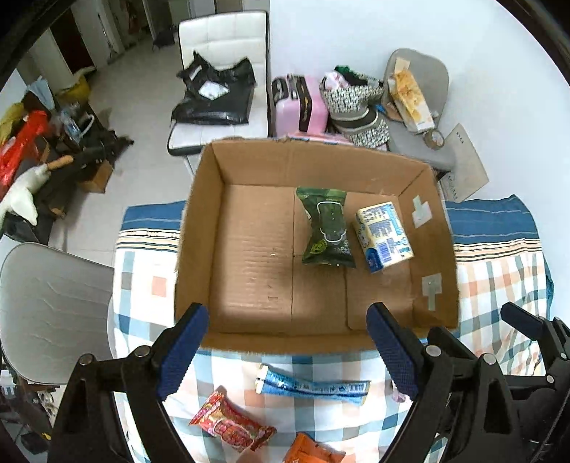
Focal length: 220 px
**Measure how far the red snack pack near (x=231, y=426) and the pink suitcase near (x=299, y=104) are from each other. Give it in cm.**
Roughly 99.8 centimeters.

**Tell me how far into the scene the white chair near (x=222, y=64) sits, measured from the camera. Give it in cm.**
Roughly 78.8 centimeters.

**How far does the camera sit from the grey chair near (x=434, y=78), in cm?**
Roughly 73.8 centimeters.

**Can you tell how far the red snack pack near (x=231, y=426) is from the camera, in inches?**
Roughly 8.3 inches.

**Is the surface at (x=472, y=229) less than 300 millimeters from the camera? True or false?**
False.

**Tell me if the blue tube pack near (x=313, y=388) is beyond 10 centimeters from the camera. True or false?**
True.

